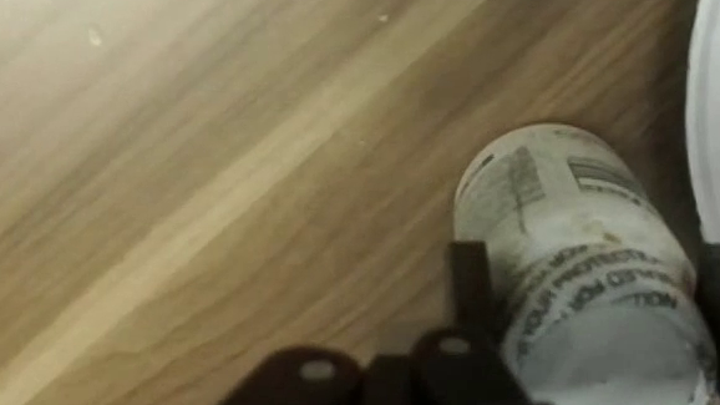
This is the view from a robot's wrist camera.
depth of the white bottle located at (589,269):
14.8 cm
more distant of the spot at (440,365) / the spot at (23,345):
the spot at (23,345)
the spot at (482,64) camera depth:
22.0 cm
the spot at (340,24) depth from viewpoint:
22.0 cm
